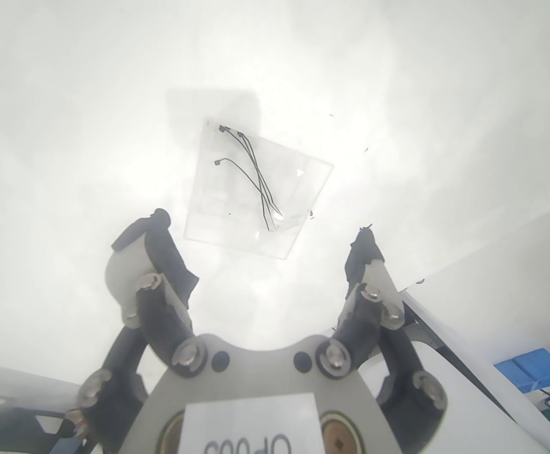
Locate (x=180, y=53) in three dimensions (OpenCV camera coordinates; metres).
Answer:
(-0.058, -0.119, 0.133)

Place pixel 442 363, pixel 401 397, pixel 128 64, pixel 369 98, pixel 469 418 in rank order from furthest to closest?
pixel 442 363 → pixel 469 418 → pixel 369 98 → pixel 128 64 → pixel 401 397

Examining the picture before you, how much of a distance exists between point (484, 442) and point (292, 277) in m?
0.28

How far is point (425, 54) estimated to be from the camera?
0.15 m

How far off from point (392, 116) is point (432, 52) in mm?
46

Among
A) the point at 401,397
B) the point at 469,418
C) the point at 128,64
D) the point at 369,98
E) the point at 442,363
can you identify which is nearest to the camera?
the point at 401,397

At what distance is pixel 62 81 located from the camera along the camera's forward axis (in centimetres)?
13.4

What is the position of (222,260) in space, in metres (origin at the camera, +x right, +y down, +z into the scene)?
(-0.049, 0.042, 0.226)

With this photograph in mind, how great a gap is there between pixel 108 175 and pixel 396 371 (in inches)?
9.06

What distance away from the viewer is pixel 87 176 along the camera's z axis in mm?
166

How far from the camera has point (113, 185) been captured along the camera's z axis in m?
0.17

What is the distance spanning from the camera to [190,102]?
0.481 feet

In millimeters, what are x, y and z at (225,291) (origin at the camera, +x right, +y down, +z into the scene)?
(-51, 86, 250)

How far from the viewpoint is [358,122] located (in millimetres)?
166

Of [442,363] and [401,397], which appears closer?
[401,397]

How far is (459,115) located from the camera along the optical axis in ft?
0.56

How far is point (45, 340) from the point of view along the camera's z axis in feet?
0.86

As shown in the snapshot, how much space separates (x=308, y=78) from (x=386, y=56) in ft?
0.20

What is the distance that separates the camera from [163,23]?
12.4 cm

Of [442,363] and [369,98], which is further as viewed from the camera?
[442,363]

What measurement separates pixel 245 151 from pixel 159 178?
0.269 feet

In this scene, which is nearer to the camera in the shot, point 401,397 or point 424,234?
point 401,397

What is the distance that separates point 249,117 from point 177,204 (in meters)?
0.10
